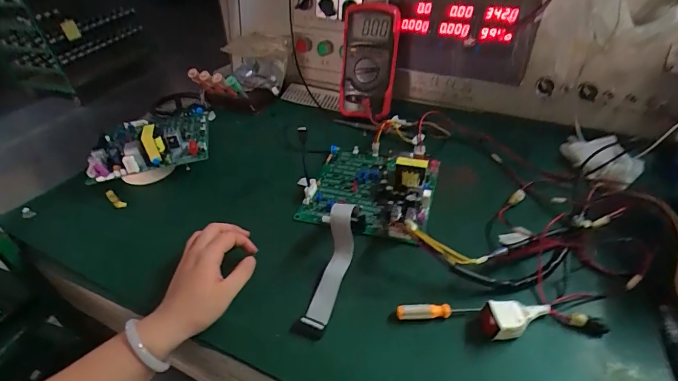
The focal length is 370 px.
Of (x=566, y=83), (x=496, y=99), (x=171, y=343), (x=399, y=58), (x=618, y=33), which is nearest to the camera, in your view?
(x=171, y=343)

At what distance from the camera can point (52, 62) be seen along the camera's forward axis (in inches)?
86.32

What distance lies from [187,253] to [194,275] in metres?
0.038

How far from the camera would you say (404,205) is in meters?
0.498

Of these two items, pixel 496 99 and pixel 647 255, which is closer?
pixel 647 255

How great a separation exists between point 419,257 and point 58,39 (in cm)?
253.5

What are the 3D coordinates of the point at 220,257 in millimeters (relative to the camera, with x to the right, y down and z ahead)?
(-134, 75, 422)

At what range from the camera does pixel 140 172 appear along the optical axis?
57.3 centimetres

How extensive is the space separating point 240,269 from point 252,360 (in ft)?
0.318

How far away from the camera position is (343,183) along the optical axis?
576 mm

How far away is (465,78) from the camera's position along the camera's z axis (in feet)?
2.295

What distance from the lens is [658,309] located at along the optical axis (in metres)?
0.389

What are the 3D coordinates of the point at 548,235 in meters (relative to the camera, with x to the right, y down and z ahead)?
(0.256, 0.055, 0.458)

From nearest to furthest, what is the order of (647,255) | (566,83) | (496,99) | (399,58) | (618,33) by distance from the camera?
(647,255)
(618,33)
(566,83)
(496,99)
(399,58)

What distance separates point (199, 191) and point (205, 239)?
19.1 cm

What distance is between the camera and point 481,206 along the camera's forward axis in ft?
2.140

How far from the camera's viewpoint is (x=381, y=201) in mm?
536

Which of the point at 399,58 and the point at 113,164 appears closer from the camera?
the point at 113,164

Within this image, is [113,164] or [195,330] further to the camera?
[113,164]

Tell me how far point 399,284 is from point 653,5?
0.542 m

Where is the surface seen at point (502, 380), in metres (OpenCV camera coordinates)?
(0.158, 0.183, 0.361)

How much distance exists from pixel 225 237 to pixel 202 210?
0.168 metres

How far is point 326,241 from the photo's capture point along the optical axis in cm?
49.3
